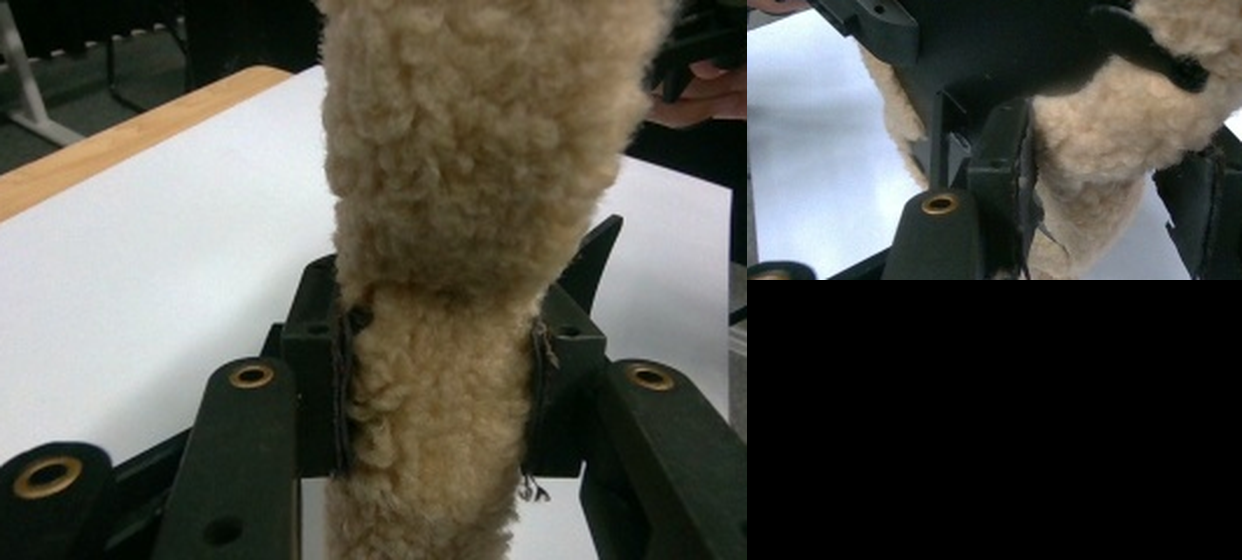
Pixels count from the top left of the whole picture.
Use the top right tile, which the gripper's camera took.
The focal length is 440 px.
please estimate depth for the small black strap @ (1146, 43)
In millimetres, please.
79 millimetres.
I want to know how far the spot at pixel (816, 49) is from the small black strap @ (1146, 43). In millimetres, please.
388 millimetres.
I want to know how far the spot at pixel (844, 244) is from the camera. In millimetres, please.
300 millimetres.
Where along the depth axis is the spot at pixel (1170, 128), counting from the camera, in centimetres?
8.0 centimetres.
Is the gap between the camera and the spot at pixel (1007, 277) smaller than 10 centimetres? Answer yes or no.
Yes.
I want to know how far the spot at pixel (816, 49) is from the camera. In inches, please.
16.3 inches.
